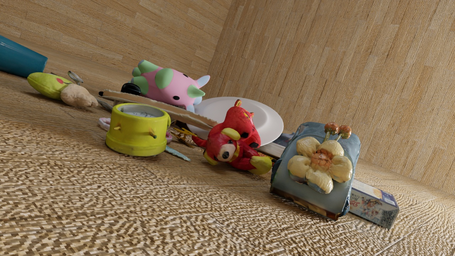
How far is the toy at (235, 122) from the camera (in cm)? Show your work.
Edge pixels: (225, 115), (260, 144)
Physical size parallel to the image plane ≈ 9.2 cm
Size in pixels = √((260 - 225)² + (144 - 115)²) = 45 px
Focal length ≈ 330 px
Depth = focal length · physical size / size in pixels = 330 · 9.2 / 45 = 67.5 cm
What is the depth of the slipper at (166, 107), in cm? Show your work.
Edge pixels: (103, 90), (214, 126)
Physical size parallel to the image plane ≈ 25.5 cm
Size in pixels = √((214 - 103)² + (126 - 90)²) = 117 px
Depth = focal length · physical size / size in pixels = 330 · 25.5 / 117 = 71.9 cm
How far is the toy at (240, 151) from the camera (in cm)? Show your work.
Edge pixels: (205, 144), (271, 159)
Physical size parallel to the image plane ≈ 11.7 cm
Size in pixels = √((271 - 205)² + (159 - 144)²) = 68 px
Depth = focal length · physical size / size in pixels = 330 · 11.7 / 68 = 56.8 cm
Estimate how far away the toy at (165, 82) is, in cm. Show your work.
Edge pixels: (132, 72), (205, 94)
Physical size parallel to the image plane ≈ 19.1 cm
Size in pixels = √((205 - 132)² + (94 - 72)²) = 76 px
Depth = focal length · physical size / size in pixels = 330 · 19.1 / 76 = 82.9 cm
